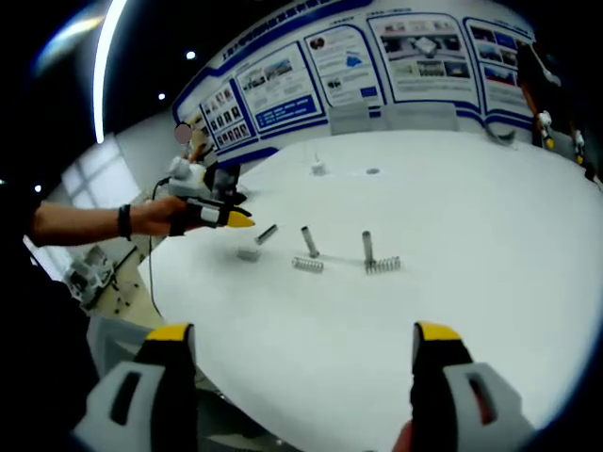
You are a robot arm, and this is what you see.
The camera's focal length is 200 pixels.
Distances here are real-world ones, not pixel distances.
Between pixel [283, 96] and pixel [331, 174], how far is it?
Looks like 223.7 cm.
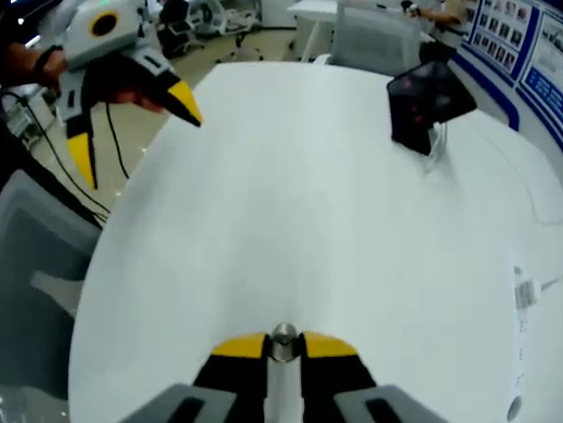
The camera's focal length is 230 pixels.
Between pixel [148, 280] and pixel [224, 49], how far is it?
Looks like 354.1 cm.
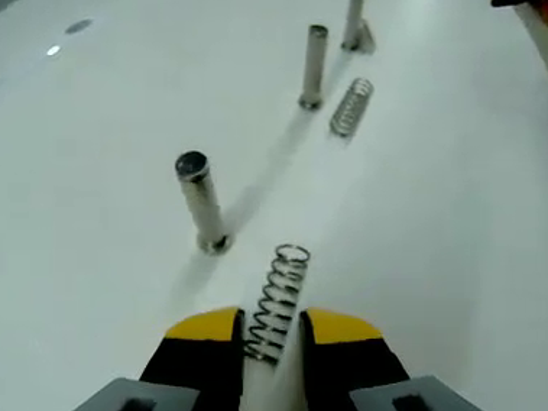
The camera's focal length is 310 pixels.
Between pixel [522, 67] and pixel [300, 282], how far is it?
Looks like 38.7 cm.
